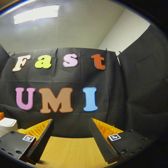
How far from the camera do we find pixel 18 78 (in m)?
0.743

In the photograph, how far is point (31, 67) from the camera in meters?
0.852

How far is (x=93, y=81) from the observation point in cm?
92.3

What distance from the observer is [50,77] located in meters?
0.835

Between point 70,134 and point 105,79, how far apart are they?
0.842 meters

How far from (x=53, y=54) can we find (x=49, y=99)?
78.4 cm

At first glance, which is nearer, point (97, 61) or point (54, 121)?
point (54, 121)

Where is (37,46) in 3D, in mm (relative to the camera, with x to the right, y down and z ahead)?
(-1465, -1513, 2006)

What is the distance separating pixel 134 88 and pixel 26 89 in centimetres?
130.0

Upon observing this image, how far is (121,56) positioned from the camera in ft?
3.850

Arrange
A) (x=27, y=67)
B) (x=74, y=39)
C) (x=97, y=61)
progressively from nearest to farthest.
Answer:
(x=27, y=67) < (x=97, y=61) < (x=74, y=39)

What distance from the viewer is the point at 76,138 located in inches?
24.80

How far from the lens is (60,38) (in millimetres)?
1905

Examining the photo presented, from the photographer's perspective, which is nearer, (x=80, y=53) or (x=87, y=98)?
(x=87, y=98)

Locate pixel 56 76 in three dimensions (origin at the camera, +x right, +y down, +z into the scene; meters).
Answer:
(-0.315, -0.110, 0.856)

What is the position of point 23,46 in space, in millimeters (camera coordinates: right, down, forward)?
(-1961, -1577, 1722)

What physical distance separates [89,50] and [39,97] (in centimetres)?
117.3

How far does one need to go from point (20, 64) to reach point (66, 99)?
37.64 inches

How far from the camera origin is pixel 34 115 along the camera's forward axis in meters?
0.637

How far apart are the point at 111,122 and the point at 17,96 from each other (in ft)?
3.807

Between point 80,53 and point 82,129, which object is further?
point 80,53

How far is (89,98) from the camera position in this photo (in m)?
0.814

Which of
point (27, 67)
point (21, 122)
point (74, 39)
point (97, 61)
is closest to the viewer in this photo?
point (21, 122)
